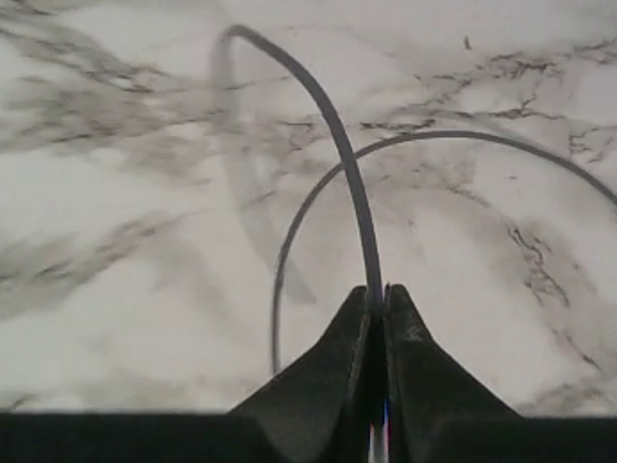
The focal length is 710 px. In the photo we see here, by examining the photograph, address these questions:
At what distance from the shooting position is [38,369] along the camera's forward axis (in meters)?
0.276

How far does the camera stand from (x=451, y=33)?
28.7 cm

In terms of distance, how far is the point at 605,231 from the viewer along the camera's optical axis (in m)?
0.289

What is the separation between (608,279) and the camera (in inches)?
11.37

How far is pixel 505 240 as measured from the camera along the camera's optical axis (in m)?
0.287

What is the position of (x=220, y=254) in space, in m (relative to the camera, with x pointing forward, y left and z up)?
(0.281, 0.033, -0.009)

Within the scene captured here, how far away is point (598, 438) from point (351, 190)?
254mm

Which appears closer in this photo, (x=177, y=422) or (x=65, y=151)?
(x=177, y=422)

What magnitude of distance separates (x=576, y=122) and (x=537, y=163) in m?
0.026

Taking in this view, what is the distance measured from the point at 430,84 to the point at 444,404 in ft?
0.724

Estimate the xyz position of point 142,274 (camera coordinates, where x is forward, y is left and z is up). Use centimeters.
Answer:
(27.9, 6.3, -1.6)

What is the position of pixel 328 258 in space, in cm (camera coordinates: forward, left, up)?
(28.3, -0.8, -1.1)

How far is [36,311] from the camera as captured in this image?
277mm

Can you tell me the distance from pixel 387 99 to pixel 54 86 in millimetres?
129

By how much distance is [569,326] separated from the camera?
0.287m

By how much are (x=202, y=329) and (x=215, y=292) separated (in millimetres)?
15

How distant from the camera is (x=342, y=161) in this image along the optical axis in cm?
28.4

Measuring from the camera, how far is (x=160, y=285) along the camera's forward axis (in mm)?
279

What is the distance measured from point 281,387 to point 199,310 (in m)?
0.191

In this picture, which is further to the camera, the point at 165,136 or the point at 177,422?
the point at 165,136
